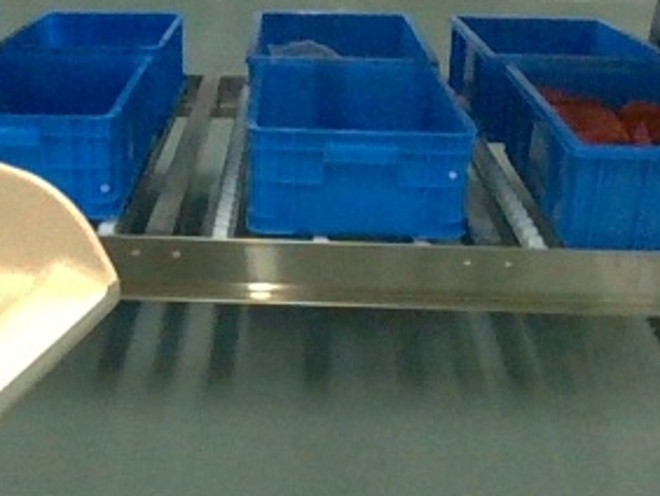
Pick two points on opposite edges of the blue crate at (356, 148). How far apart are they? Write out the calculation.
True size ≈ 30.5 cm
Edges: (248, 146), (470, 151)
Size in the image = sqrt((470 - 248)^2 + (151 - 146)^2) = 222 px
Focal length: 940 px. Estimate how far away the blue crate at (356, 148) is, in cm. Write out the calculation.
Depth = focal length * true size / size in the image = 940 * 30.5 / 222 = 129.1 cm
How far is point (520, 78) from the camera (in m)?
1.56
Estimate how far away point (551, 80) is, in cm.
167.3
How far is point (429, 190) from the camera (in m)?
1.31
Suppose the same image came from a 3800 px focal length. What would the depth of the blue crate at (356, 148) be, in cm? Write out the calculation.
Depth = focal length * true size / size in the image = 3800 * 30.5 / 222 = 522.1 cm
